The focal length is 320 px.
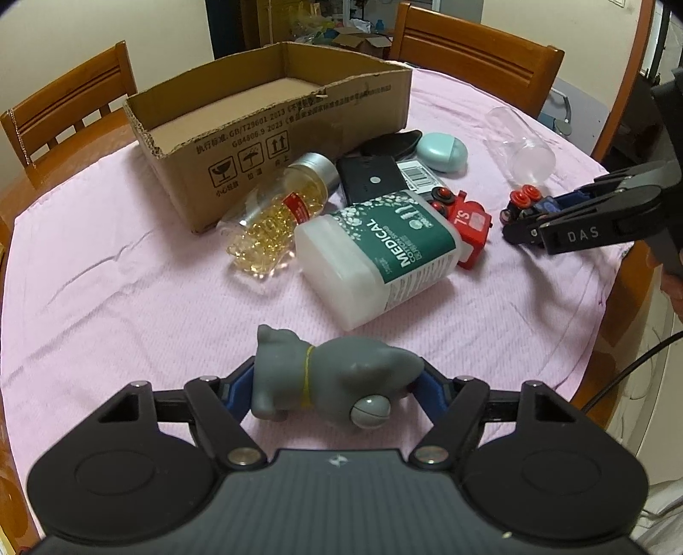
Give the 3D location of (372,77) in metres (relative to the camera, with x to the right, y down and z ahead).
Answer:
(0.030, -0.181, 0.230)

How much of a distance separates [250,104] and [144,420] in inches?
15.26

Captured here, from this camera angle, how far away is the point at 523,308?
0.188 m

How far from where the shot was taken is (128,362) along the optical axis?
0.540ft

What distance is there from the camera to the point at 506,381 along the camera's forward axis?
16.0 centimetres

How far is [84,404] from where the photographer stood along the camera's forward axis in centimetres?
14.4

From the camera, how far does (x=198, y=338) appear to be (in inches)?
6.94

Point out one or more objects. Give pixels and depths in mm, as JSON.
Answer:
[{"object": "red block", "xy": [469, 226], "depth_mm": 194}, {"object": "white tub", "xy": [380, 252], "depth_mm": 161}, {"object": "round desk", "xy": [598, 375], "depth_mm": 157}, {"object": "grey cat toy", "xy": [295, 363], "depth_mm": 120}, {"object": "capsule bottle", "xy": [278, 213], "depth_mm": 189}]

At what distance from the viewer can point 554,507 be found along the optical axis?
0.036 m

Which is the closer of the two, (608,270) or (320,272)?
(320,272)

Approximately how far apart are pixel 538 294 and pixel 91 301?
1.086 feet

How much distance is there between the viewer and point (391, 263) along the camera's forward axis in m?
0.158

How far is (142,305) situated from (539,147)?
1.195 ft

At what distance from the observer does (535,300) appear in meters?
0.192

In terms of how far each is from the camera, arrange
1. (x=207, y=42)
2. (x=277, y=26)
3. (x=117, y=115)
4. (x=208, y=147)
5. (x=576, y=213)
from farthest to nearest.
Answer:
(x=277, y=26), (x=207, y=42), (x=117, y=115), (x=208, y=147), (x=576, y=213)

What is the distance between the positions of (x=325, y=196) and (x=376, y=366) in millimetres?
143

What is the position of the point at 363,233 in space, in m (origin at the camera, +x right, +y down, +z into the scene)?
(0.014, -0.028, 0.169)

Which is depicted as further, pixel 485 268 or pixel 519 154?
pixel 519 154
